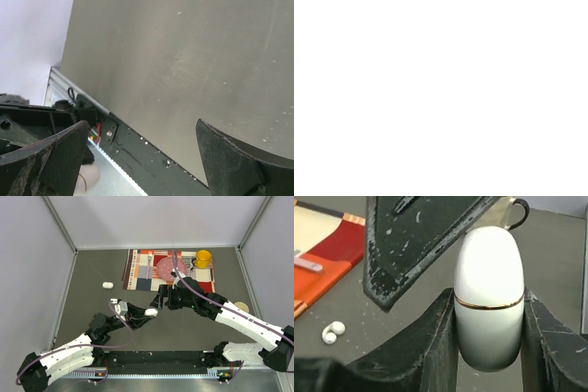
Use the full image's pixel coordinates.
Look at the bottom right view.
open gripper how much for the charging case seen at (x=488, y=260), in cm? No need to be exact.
Around 2 cm

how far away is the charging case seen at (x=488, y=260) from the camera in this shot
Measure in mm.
Around 114 mm

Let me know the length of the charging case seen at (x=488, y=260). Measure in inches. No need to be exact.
Around 2 in

